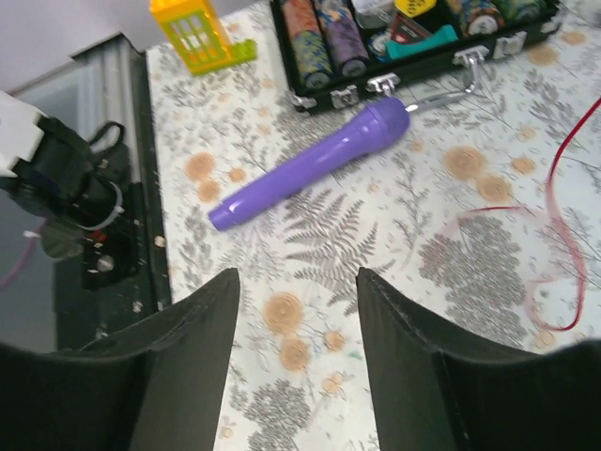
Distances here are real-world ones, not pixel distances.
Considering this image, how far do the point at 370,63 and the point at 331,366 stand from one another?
335 mm

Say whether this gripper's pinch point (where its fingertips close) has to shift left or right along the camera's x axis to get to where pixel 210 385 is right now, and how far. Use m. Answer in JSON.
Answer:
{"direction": "left", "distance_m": 0.024}

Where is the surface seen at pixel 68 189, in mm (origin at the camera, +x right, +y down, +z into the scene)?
(-229, -40, 359)

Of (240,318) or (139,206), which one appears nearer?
(240,318)

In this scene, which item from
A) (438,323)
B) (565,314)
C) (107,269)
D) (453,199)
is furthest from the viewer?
(107,269)

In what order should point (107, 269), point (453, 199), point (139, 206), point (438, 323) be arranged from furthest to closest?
1. point (139, 206)
2. point (107, 269)
3. point (453, 199)
4. point (438, 323)

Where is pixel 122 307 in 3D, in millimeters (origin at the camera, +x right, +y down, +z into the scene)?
(-199, 87, 409)

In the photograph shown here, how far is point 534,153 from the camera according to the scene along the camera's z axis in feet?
1.19

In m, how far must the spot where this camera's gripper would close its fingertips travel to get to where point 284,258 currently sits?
0.23

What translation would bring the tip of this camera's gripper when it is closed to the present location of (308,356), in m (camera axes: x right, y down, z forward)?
(0.008, 0.097, 0.189)

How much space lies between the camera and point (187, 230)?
1.391 ft

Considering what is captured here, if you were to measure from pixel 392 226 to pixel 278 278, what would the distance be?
125mm

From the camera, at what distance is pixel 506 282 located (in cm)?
32.3

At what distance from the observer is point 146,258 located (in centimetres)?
43.0

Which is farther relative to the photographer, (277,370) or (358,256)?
(358,256)

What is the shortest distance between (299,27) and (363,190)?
0.22 metres

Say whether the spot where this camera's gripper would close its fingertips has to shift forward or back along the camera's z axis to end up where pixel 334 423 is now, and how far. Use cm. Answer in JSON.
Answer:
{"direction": "forward", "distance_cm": 16.3}

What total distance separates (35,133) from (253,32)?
331 mm

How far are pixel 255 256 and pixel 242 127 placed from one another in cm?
17.5

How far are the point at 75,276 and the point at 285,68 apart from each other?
35.4 centimetres

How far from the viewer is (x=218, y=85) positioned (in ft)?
1.65

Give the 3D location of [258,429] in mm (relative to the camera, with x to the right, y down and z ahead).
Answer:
(-37, 177, 324)

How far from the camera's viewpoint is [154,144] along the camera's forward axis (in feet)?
1.62

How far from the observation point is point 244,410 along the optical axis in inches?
13.13

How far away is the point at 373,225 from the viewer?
37.3 cm

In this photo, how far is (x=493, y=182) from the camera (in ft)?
1.18
